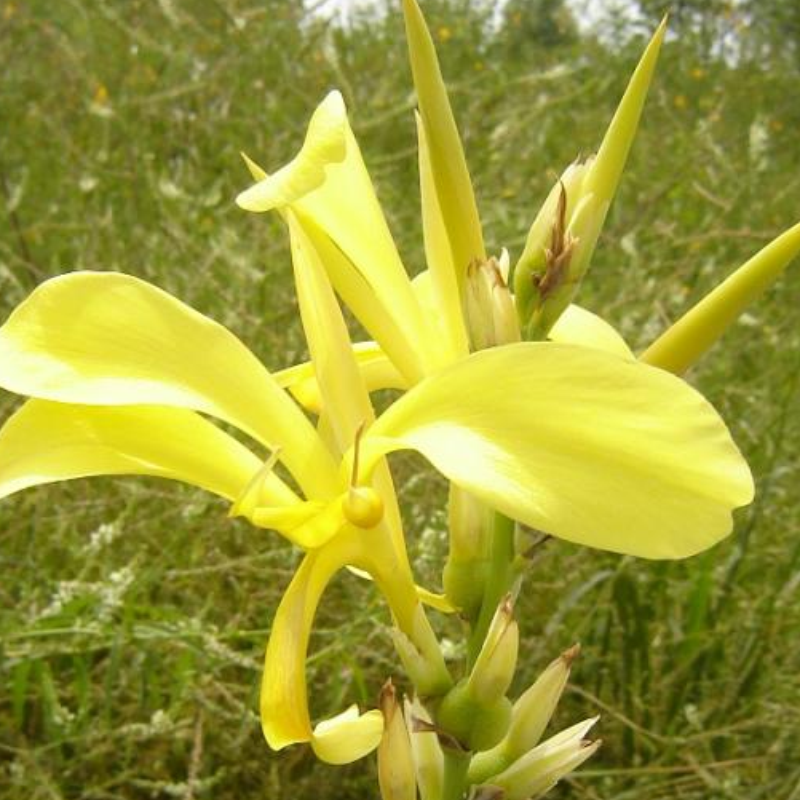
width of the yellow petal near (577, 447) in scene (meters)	0.034
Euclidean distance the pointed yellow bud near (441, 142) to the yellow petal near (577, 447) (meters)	0.089
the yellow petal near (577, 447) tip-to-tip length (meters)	0.067
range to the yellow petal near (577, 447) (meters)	0.383
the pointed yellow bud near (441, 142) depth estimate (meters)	0.439
